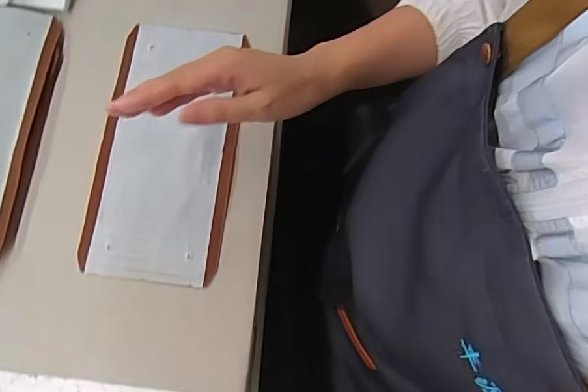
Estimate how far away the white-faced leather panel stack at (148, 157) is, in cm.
46.2
